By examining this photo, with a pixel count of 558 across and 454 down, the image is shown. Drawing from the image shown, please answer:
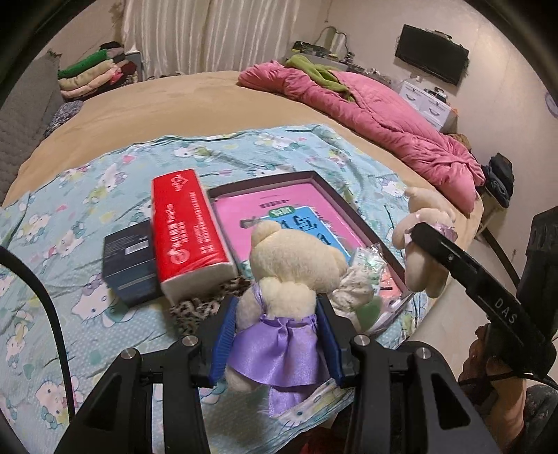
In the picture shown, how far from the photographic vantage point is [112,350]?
0.592ft

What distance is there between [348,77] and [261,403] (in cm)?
135.0

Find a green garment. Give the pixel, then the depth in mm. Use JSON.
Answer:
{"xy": [314, 70], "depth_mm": 813}

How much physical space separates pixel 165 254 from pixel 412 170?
0.78 metres

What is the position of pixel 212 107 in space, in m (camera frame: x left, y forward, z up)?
(0.241, 0.657, 0.511)

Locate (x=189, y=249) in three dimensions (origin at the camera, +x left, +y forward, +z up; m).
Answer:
(0.084, 0.195, -0.005)

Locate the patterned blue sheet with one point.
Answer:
(87, 196)

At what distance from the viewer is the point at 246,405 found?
0.18 meters

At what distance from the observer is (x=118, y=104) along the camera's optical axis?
665 millimetres

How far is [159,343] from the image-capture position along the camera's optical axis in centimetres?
20.8

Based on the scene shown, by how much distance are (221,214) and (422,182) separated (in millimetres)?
653

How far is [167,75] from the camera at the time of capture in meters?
1.61

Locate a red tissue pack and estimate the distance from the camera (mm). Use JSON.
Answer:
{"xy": [188, 231], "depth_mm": 209}

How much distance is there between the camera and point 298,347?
0.295 feet

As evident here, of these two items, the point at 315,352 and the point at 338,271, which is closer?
the point at 315,352

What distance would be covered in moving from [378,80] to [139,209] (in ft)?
8.78

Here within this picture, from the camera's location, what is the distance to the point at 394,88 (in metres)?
1.54

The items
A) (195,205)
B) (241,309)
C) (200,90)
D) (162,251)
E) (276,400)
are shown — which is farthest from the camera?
(200,90)

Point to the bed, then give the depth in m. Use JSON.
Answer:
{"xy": [157, 105], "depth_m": 0.644}

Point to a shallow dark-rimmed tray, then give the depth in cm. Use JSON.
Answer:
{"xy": [334, 202], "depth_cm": 39.5}

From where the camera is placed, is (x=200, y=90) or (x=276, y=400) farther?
(x=200, y=90)

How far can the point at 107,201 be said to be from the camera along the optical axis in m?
0.32

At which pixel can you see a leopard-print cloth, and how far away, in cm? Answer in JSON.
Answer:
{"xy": [199, 307], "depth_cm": 19.7}
